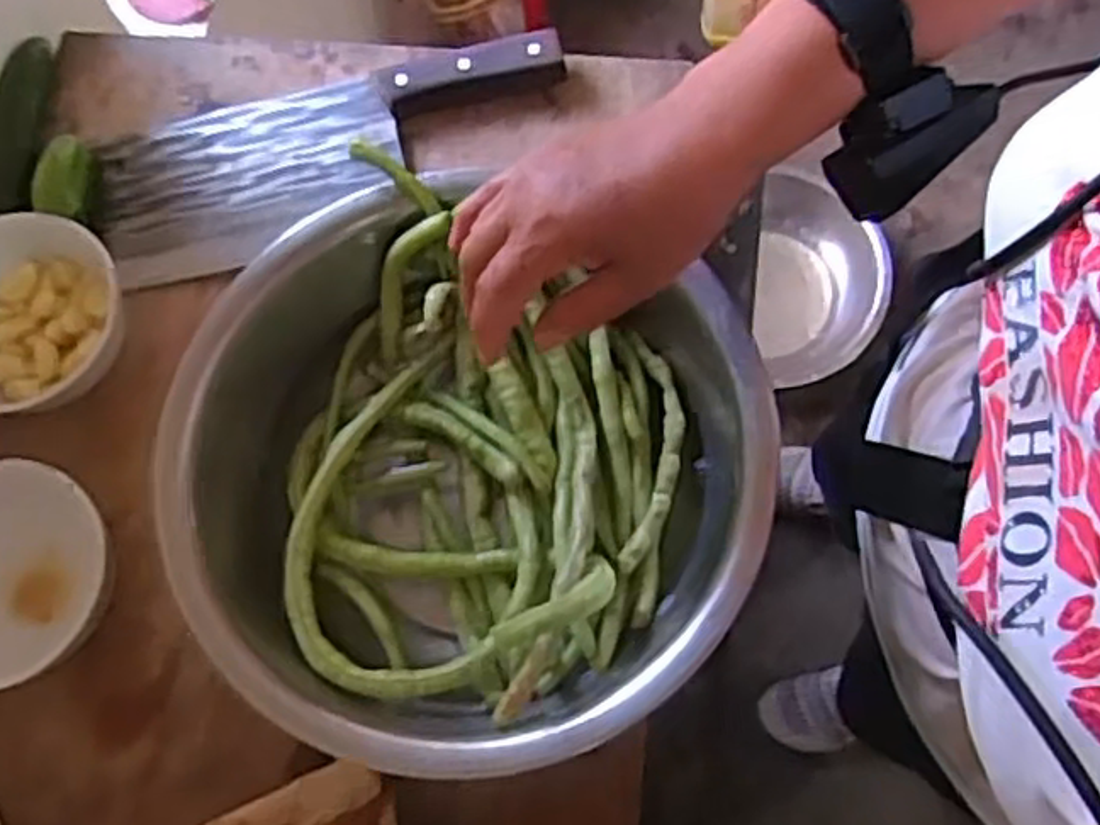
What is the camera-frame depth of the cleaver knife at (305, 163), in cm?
63.2
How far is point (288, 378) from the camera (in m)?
0.49
